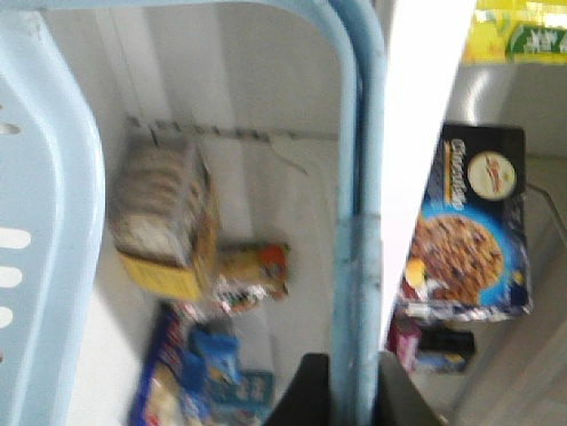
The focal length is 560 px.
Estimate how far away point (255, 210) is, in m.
0.81
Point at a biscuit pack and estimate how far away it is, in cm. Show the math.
Location: (465, 271)
Opposite edges: (465, 126), (465, 320)
Apparent size = 320 - 126 = 194 px
True size ≈ 16.5 cm
Distance = focal length * true size / apparent size = 560 * 16.5 / 194 = 47.6 cm
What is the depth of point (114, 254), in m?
0.67
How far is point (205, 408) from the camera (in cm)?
105.8
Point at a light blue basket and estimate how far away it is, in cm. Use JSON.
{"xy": [52, 171], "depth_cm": 23.1}
